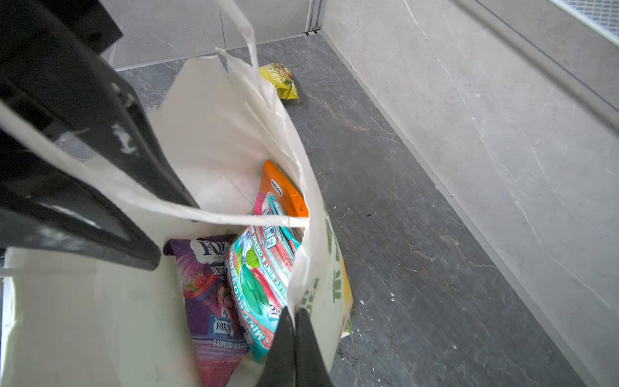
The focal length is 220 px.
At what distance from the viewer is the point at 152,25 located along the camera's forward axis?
0.515m

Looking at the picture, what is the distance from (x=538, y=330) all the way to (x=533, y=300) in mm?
43

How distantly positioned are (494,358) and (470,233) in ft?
0.595

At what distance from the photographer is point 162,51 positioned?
56.2cm

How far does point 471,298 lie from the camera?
35.7 cm

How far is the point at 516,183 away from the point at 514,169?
0.023m

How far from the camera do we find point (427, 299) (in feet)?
1.146

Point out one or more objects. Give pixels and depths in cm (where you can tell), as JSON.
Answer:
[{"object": "yellow packet", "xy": [279, 82]}, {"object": "teal-red packet", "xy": [261, 278], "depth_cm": 20.0}]

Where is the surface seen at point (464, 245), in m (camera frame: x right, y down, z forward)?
(0.304, 0.087, 0.394)

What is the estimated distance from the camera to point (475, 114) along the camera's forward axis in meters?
0.370

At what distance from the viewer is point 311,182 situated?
117 millimetres

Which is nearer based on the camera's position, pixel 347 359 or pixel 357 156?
pixel 347 359

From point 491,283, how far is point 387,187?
0.226 m

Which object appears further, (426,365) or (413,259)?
(413,259)

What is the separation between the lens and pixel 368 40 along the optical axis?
0.524 m

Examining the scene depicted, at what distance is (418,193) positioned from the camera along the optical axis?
0.431 metres

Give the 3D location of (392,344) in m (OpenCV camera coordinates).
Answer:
(0.138, 0.206, 0.318)

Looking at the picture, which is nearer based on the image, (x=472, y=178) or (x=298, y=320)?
(x=298, y=320)
